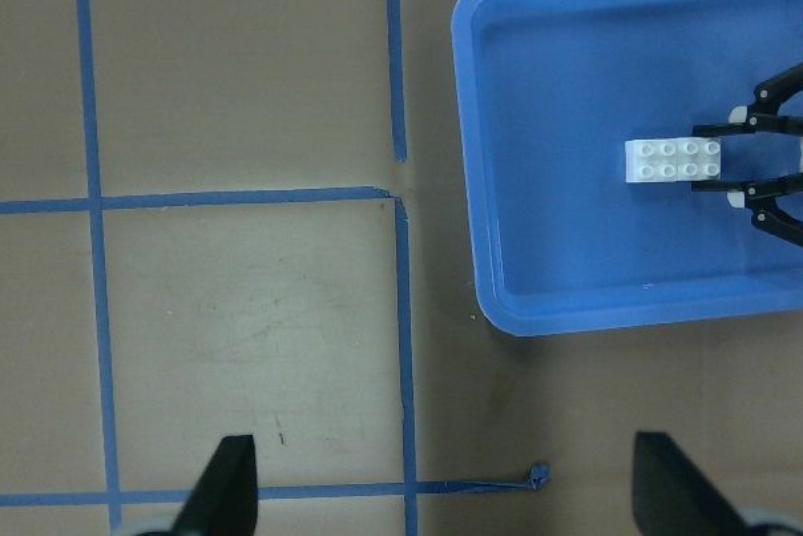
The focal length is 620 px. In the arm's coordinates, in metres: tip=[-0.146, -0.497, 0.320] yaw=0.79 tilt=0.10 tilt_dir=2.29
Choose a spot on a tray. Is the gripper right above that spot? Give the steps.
Tray: at (580, 60)
Where the gripper would land: (416, 285)
Error right in the image: about 0.131 m
Error up in the image: about 0.172 m
Image right, in the arm's axes = (cos(yaw), sin(yaw)) = (cos(0.79), sin(0.79)) = (0.704, 0.710)
Image up, in the arm's axes = (-sin(yaw), cos(yaw)) = (-0.710, 0.704)
Move = error right * image right + error up * image up = 0.131 * (0.704, 0.710) + 0.172 * (-0.710, 0.704) = (-0.030, 0.214) m
Target = tip + move = (-0.146, -0.497) + (-0.030, 0.214) = (-0.176, -0.283) m
Distance to move = sqrt((-0.030)^2 + 0.214^2) = 0.216 m
Lined up (within 0.02 m)? 0.216 >= 0.02, so no
